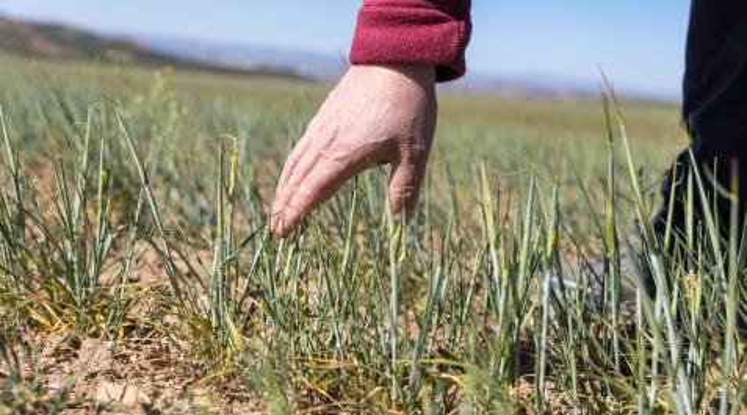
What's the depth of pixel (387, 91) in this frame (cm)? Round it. Pixel (387, 91) sits about 102 centimetres away.
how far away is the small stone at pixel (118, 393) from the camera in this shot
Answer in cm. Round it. That's 100 centimetres.
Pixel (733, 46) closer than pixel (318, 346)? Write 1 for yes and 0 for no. 0
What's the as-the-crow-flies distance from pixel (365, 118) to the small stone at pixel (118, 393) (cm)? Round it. roughly 26 centimetres
